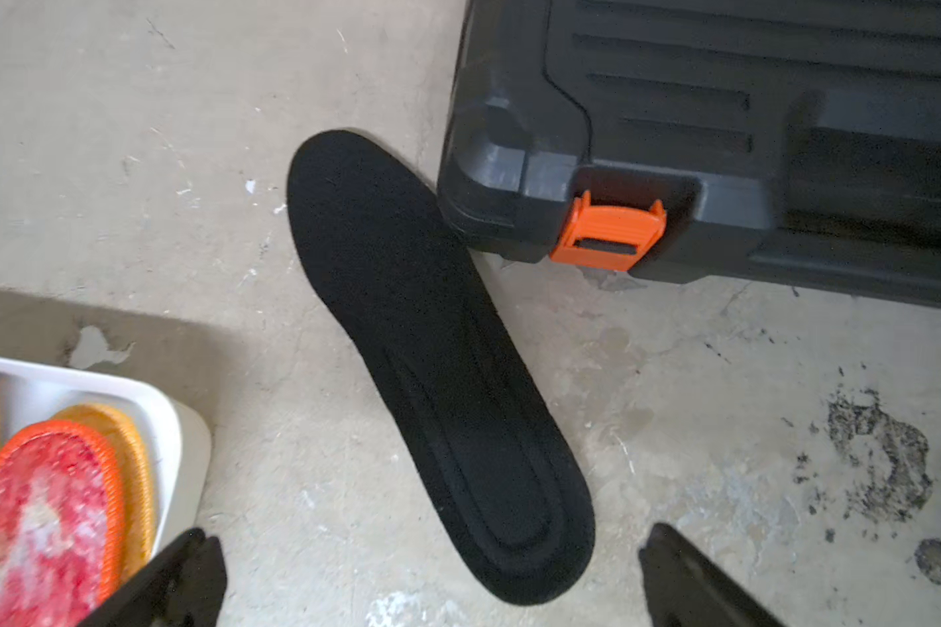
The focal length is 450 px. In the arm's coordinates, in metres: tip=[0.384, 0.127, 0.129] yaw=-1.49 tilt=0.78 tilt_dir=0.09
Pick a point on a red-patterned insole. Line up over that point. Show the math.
Red-patterned insole: at (31, 567)
Where the gripper would land: (427, 501)
Error right in the image ≈ -0.160 m
Error up in the image ≈ -0.024 m
Image right, in the arm's axes = (cos(yaw), sin(yaw)) = (cos(-1.49), sin(-1.49)) = (0.081, -0.997)
Image up, in the arm's axes = (-sin(yaw), cos(yaw)) = (0.997, 0.081)
Move = error right × image right + error up × image up = -0.160 × (0.081, -0.997) + (-0.024) × (0.997, 0.081) = (-0.037, 0.158) m
New position = tip + move = (0.384, 0.127) + (-0.037, 0.158) = (0.347, 0.285) m
Length of the move = √((-0.037)² + 0.158²) = 0.162 m
Lined up before moving (within 0.02 m)? 0.162 ≥ 0.02, so no
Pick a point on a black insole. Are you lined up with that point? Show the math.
Black insole: at (389, 269)
Where the gripper would land: (427, 501)
Error right in the image ≈ -0.021 m
Error up in the image ≈ 0.103 m
Image right, in the arm's axes = (cos(yaw), sin(yaw)) = (cos(-1.49), sin(-1.49)) = (0.081, -0.997)
Image up, in the arm's axes = (-sin(yaw), cos(yaw)) = (0.997, 0.081)
Move = error right × image right + error up × image up = -0.021 × (0.081, -0.997) + 0.103 × (0.997, 0.081) = (0.101, 0.029) m
New position = tip + move = (0.384, 0.127) + (0.101, 0.029) = (0.485, 0.156) m
Length of the move = √(0.101² + 0.029²) = 0.105 m
Lined up (within 0.02 m)? 0.105 ≥ 0.02, so no
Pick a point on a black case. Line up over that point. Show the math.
Black case: at (729, 64)
Where the gripper would land: (427, 501)
Error right in the image ≈ 0.116 m
Error up in the image ≈ 0.152 m
Image right, in the arm's axes = (cos(yaw), sin(yaw)) = (cos(-1.49), sin(-1.49)) = (0.081, -0.997)
Image up, in the arm's axes = (-sin(yaw), cos(yaw)) = (0.997, 0.081)
Move = error right × image right + error up × image up = 0.116 × (0.081, -0.997) + 0.152 × (0.997, 0.081) = (0.161, -0.103) m
New position = tip + move = (0.384, 0.127) + (0.161, -0.103) = (0.545, 0.024) m
Length of the move = √(0.161² + (-0.103)²) = 0.191 m
Lined up before moving (within 0.02 m)? 0.191 ≥ 0.02, so no
